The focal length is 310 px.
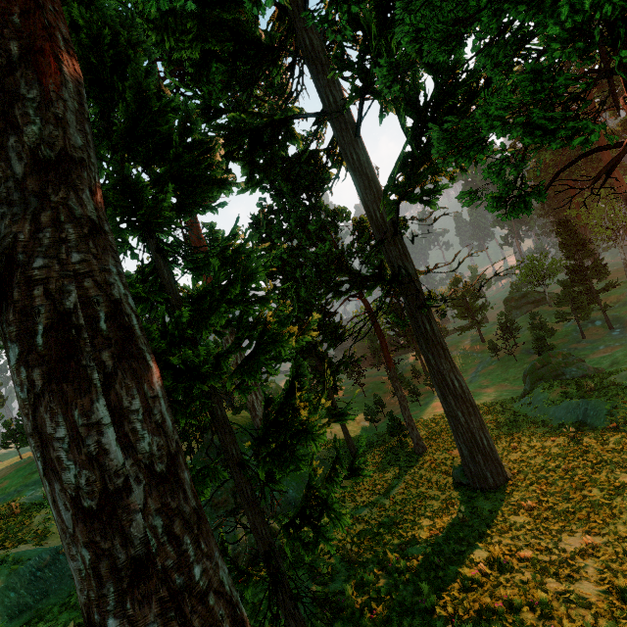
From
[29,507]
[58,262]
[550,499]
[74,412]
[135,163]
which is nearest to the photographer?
[74,412]

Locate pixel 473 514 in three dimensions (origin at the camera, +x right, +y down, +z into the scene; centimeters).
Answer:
(726, 913, 1422)

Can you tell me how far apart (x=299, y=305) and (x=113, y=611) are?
21.2 meters

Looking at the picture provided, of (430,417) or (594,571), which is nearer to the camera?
(594,571)

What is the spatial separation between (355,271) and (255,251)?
17.3 metres

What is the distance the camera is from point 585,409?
19219mm

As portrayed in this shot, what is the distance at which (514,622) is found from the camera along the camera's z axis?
7.43 m

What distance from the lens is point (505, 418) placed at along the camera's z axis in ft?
86.0

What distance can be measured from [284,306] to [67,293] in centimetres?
443

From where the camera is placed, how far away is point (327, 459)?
29.4 m

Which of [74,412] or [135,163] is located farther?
[135,163]

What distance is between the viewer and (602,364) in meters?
34.1

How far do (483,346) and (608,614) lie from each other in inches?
2229

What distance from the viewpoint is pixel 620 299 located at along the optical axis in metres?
47.2

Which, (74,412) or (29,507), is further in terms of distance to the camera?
(29,507)

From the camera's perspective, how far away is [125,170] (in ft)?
15.1

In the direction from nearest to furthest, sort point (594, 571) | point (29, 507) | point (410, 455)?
point (594, 571) → point (29, 507) → point (410, 455)

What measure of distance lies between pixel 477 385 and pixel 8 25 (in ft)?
163

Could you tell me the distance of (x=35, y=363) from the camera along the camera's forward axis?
1800 millimetres

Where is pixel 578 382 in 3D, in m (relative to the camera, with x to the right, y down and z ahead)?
(20.41, 5.32, 24.14)

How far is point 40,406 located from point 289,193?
24.2 m

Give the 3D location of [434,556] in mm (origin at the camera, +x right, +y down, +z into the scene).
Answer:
(4146, 8342, 10742)

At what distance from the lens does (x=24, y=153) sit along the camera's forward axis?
2.00 m
